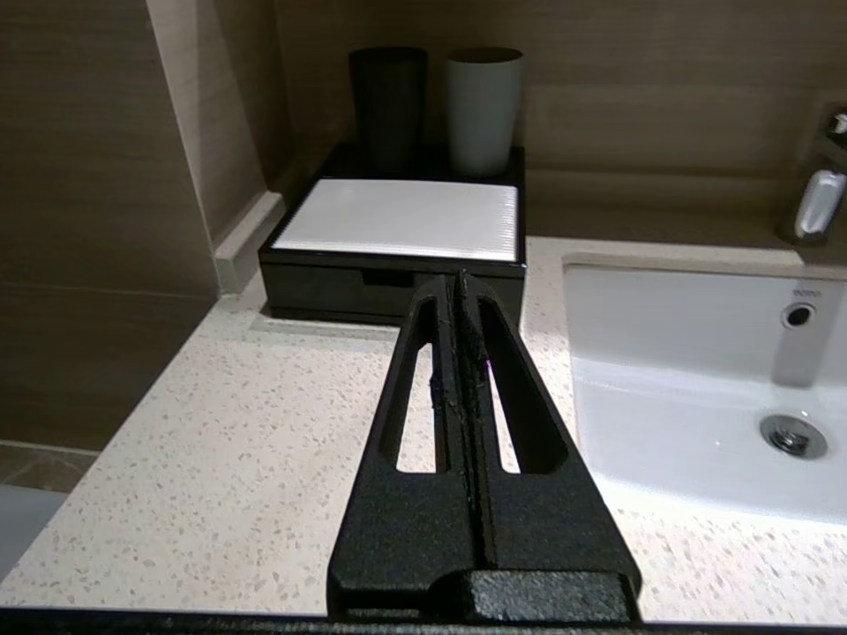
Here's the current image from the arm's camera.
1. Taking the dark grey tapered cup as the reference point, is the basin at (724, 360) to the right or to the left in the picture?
right
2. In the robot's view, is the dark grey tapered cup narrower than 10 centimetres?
yes
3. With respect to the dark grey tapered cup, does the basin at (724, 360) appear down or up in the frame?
down
